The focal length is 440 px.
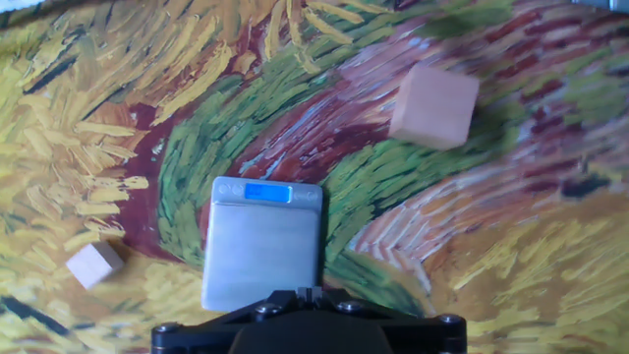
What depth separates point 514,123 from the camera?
1.453 ft

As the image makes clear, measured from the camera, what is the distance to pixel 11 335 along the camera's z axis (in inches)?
16.66

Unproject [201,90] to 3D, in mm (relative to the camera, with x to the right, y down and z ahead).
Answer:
(-114, -81, 439)

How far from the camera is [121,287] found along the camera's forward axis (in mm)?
428

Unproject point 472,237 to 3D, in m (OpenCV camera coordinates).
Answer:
(0.151, 0.063, 0.436)

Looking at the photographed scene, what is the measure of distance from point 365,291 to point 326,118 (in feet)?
0.568

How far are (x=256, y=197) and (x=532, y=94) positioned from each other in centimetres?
29.2

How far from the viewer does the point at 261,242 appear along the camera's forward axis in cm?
42.0

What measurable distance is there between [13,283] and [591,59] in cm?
60.8

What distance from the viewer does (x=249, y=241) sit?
420 mm

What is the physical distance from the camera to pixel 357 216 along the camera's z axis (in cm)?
43.6

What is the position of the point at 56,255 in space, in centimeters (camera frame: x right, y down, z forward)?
(-25.1, 7.9, 42.9)

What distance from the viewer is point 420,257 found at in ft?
1.425

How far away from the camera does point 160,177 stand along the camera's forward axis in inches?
17.09

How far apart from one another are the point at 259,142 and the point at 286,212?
7.6cm

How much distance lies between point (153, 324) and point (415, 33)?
0.382 metres

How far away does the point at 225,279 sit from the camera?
417 millimetres

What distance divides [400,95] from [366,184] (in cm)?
9.2
